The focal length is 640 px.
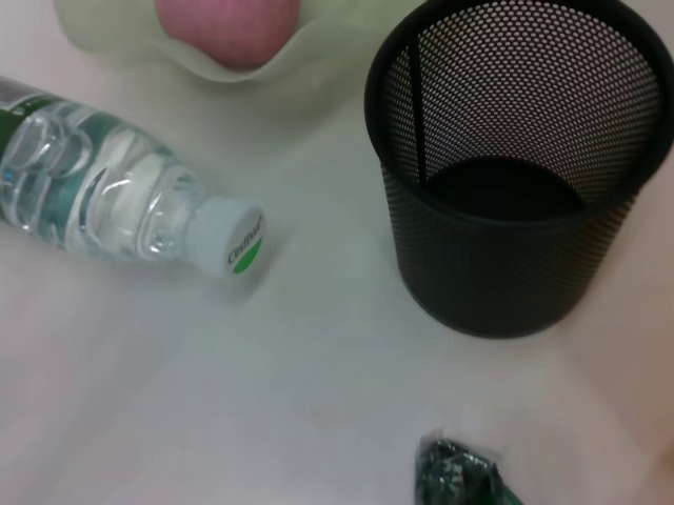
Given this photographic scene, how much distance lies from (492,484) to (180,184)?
0.527 ft

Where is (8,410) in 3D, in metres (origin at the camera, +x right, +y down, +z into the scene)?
(-0.139, 0.065, 0.267)

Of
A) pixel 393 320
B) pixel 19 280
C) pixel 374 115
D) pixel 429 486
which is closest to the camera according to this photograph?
pixel 374 115

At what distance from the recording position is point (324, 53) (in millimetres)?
320

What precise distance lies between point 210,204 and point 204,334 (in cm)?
5.9

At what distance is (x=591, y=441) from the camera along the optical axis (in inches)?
9.02

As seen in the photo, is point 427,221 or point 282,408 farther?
point 282,408

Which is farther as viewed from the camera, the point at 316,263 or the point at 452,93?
the point at 316,263

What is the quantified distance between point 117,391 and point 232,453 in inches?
2.24

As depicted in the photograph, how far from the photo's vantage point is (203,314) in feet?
0.894

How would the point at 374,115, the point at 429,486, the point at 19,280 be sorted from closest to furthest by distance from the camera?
the point at 374,115 < the point at 429,486 < the point at 19,280

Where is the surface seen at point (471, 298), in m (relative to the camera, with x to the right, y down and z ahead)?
(0.043, 0.015, 0.217)

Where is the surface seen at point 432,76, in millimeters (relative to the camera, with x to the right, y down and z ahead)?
(30, -60, 218)

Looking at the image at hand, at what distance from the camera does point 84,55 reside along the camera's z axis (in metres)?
0.346

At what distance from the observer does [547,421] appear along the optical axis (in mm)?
234

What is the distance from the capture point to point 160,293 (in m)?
0.280

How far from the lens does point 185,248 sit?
249mm

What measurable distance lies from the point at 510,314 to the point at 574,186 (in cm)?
6.9

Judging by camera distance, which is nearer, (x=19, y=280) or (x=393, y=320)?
(x=393, y=320)

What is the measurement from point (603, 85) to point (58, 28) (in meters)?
0.294

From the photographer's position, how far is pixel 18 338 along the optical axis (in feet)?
0.922

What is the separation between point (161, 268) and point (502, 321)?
15.0 cm

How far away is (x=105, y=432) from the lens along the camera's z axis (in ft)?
0.844
